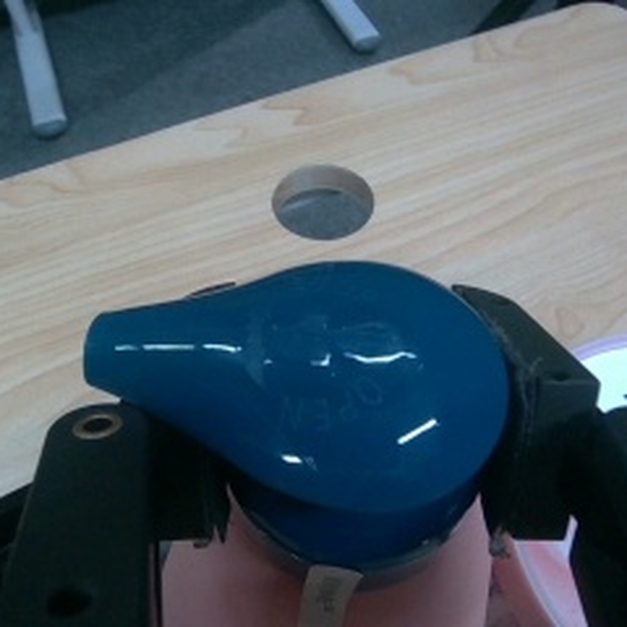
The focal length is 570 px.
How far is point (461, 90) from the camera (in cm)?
32.3
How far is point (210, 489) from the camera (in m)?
0.085
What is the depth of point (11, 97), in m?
1.314
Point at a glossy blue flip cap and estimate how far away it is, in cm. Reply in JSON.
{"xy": [325, 369], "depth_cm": 7.5}
